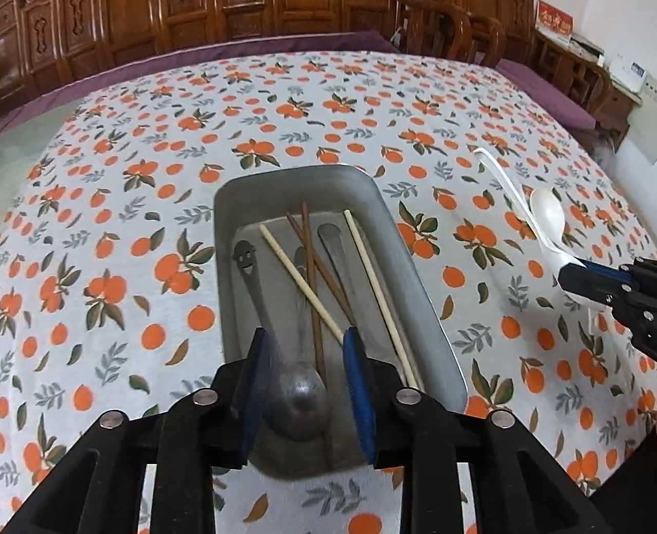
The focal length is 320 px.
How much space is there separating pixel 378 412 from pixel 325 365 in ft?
0.441

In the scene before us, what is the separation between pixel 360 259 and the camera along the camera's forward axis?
261 mm

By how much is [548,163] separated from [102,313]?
59.8 centimetres

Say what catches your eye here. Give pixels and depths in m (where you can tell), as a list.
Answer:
- tray [416, 268]
- smiley-face handle [251, 276]: 0.243 m

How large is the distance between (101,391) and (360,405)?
0.208m

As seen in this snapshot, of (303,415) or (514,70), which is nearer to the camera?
(303,415)

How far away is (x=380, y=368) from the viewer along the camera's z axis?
0.098m

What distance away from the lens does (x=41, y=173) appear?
0.315 meters

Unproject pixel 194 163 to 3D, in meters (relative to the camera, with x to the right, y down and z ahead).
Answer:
(-0.150, -0.117, 0.322)

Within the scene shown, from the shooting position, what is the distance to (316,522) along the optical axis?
14.9cm

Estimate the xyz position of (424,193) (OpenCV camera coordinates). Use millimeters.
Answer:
(101, -76, 315)

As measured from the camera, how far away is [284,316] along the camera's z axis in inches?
8.93

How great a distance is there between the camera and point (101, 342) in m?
0.200

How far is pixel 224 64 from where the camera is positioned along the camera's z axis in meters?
0.511

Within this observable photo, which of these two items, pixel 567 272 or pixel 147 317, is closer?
pixel 567 272

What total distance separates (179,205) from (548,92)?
1.345 meters

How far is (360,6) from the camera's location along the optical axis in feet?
3.092

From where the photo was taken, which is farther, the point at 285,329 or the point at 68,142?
the point at 68,142
